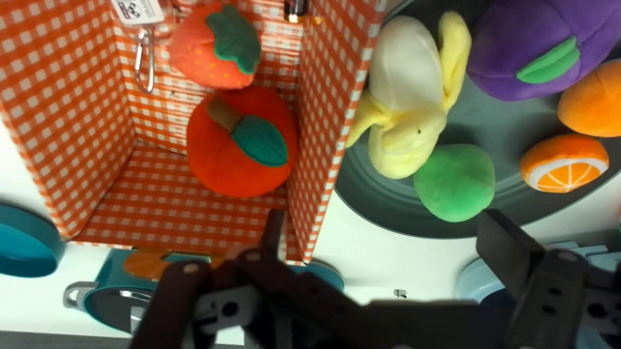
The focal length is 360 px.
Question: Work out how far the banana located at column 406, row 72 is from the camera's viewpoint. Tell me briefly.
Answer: Close to 213 mm.

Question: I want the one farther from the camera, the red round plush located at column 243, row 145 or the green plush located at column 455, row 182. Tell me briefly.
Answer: The green plush, by depth.

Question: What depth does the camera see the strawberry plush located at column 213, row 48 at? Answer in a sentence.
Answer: I'd estimate 202 mm.

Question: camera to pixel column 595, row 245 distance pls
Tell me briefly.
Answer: Somewhere near 420 mm.

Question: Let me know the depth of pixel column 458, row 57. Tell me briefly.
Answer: 217 mm from the camera.

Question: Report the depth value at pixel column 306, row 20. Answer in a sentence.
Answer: The camera is 232 mm from pixel column 306, row 20.

